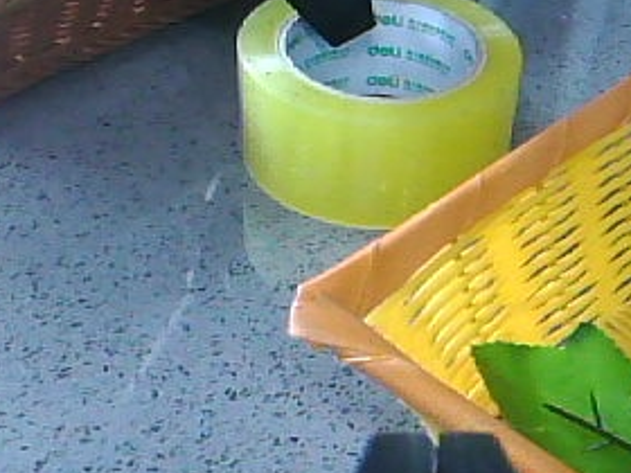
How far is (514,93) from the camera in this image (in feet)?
1.400

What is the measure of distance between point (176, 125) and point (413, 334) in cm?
21.3

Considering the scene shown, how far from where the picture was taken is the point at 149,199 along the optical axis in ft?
1.415

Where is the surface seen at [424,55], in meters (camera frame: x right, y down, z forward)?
(0.046, -0.076, 0.465)

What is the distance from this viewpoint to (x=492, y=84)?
0.416 m

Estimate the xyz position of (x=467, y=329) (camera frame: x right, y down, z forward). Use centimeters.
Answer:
(4.3, 2.6, 30.8)

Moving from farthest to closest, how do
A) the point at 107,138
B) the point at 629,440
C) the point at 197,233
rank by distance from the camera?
the point at 107,138, the point at 197,233, the point at 629,440

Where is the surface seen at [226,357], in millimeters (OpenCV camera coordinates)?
(-29, 39, 367)

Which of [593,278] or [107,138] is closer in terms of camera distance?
[593,278]

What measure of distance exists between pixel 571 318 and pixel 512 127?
0.115m

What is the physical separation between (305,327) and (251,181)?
0.188 meters

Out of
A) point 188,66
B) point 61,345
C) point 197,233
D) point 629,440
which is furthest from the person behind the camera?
point 188,66

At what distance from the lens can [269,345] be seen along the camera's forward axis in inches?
14.63

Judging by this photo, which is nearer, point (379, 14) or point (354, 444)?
point (354, 444)

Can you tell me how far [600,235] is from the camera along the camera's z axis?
0.350m

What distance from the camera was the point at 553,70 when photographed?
0.514 metres

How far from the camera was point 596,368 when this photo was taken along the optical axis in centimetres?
27.5

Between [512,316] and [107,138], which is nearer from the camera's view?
[512,316]

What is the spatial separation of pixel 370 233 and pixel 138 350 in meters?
0.100

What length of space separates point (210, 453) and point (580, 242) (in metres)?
0.131

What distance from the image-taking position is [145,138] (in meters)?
0.461

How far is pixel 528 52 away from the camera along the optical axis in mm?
526
